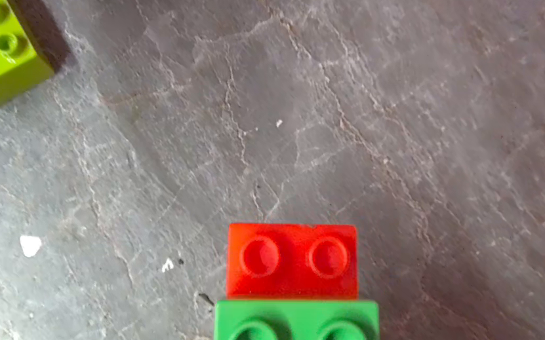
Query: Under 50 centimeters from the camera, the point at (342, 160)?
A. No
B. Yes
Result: B
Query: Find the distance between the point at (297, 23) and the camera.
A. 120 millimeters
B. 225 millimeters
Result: B
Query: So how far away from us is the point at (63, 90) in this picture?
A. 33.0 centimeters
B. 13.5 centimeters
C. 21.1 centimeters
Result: C
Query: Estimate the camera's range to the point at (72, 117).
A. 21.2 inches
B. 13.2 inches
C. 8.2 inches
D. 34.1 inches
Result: C
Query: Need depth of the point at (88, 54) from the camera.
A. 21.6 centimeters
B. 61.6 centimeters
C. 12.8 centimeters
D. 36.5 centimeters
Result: A
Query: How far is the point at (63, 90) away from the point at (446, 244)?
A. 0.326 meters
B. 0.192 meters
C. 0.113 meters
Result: B
